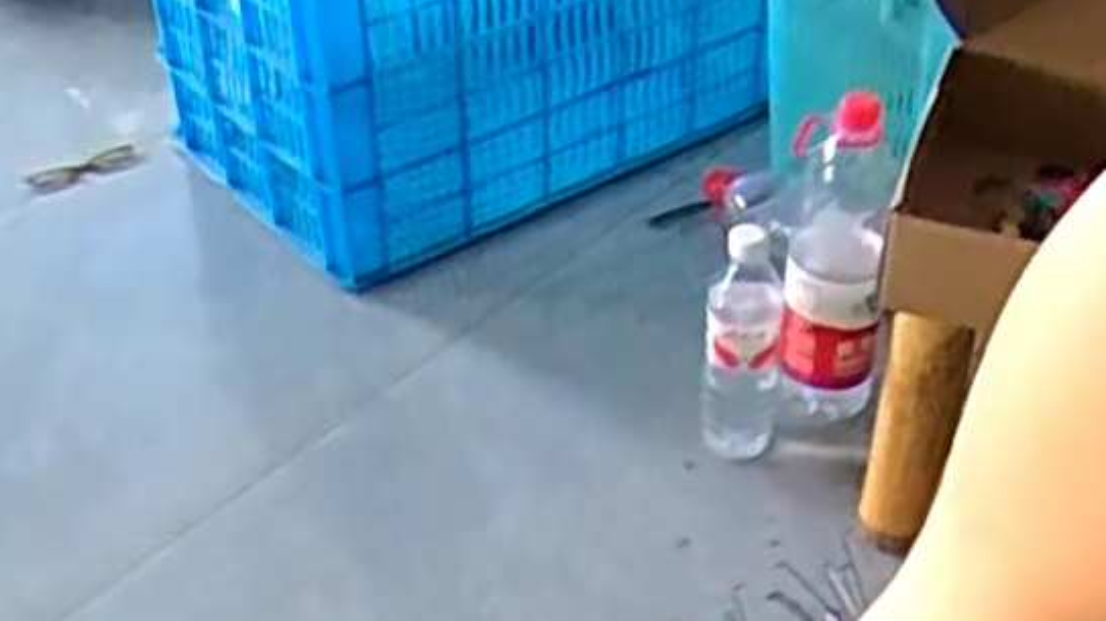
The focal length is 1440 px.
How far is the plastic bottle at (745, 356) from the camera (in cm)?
119.2
